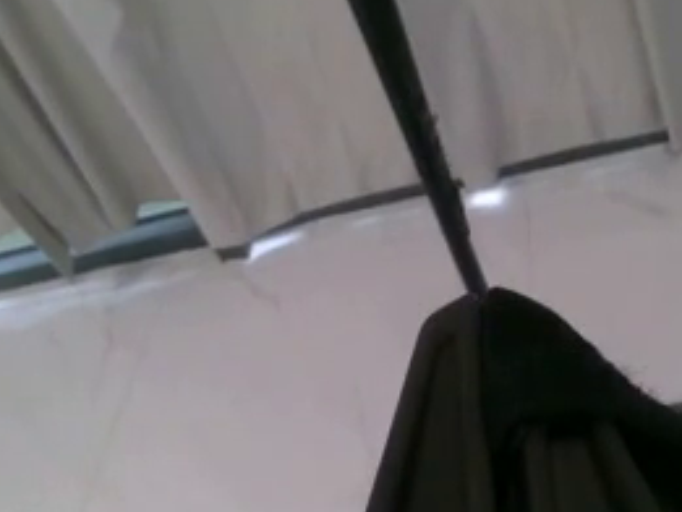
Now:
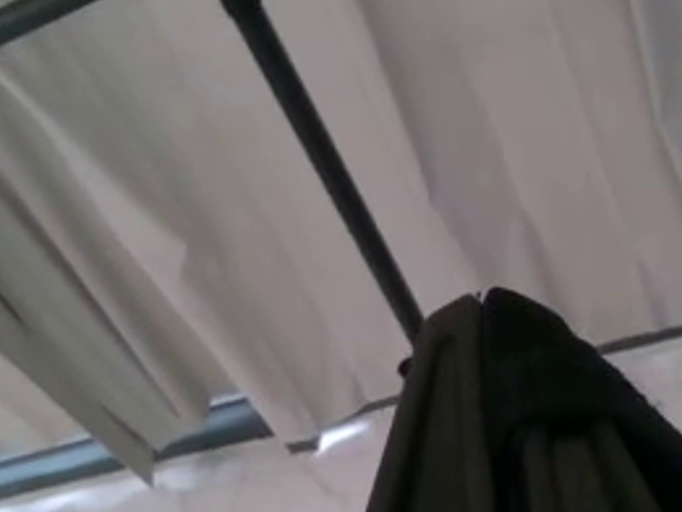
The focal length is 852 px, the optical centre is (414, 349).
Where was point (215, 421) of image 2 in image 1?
[146, 231]
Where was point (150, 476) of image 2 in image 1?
[74, 283]
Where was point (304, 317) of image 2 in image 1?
[242, 113]
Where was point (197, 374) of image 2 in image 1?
[127, 170]
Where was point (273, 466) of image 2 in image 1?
[202, 273]
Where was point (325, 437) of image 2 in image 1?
[257, 246]
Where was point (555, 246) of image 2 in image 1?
[499, 49]
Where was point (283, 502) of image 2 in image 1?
[212, 303]
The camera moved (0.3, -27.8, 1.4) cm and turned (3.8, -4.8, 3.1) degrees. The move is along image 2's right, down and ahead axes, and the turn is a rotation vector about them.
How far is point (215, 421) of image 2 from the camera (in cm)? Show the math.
Match in image 1: (146, 231)
Lens distortion: small
Without the rotation = (146, 231) rotated by (-3.8, 4.8, -3.1) degrees = (220, 302)
Parallax in y = 302 - 421 = -119 px
Pixels from centre = 302 - 349 = -47 px
Depth = (focal length × move down - pixels from centre × move ahead) / parallax = (852 × (-27.8) - (-47) × 1.4) / (-119) = (-23685.6 - (-65.8)) / (-119) = -23619.8 / (-119) = 198.5 cm
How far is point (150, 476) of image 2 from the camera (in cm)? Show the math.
Match in image 1: (74, 283)
Lens distortion: small
Without the rotation = (74, 283) rotated by (-3.8, 4.8, -3.1) degrees = (153, 357)
Parallax in y = 357 - 476 = -119 px
Pixels from centre = 357 - 349 = 8 px
Depth = (focal length × move down - pixels from centre × move ahead) / parallax = (852 × (-27.8) - 8 × 1.4) / (-119) = (-23685.6 - 11.2) / (-119) = -23696.8 / (-119) = 199.1 cm
